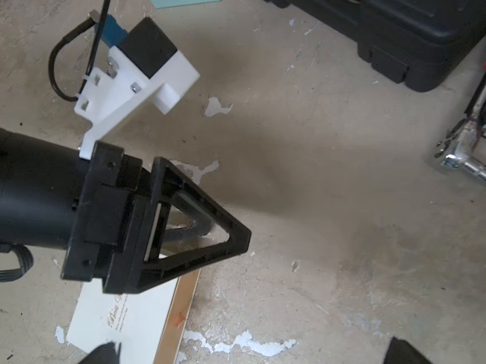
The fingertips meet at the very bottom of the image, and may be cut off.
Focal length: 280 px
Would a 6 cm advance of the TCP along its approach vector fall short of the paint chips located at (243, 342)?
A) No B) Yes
B) Yes
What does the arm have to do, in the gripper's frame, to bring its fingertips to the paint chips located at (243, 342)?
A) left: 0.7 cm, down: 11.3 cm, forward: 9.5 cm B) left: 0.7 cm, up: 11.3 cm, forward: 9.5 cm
A) left: 0.7 cm, down: 11.3 cm, forward: 9.5 cm
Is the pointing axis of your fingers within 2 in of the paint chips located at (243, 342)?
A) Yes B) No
B) No
